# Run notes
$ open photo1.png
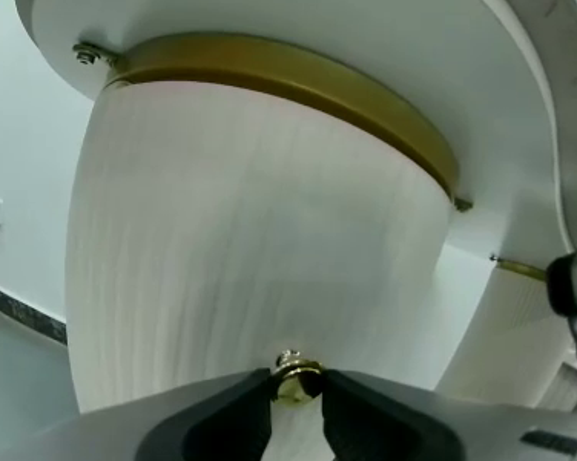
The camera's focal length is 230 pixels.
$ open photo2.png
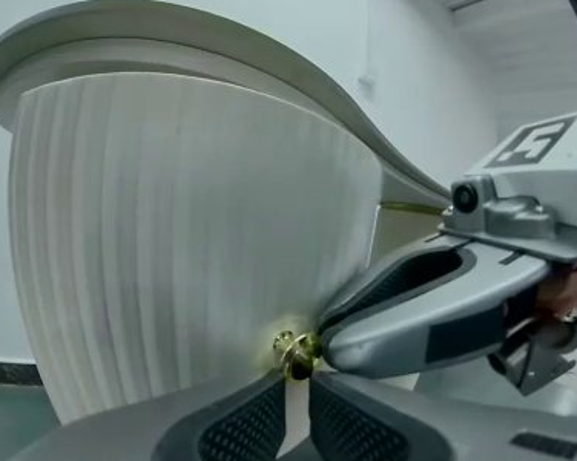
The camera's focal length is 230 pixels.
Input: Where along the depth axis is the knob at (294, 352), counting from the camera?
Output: ~10.4 centimetres.
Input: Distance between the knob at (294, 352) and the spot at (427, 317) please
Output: ~6.4 centimetres.
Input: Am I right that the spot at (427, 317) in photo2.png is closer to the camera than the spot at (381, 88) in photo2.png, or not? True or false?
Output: True.
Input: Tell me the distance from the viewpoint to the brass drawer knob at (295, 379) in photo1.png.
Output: ~9.2 centimetres.
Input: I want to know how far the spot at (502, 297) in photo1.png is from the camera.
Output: ~43.3 centimetres.
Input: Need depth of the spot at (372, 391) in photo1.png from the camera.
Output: ~7.1 centimetres.
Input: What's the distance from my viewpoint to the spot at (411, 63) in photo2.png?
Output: ~113.1 centimetres.
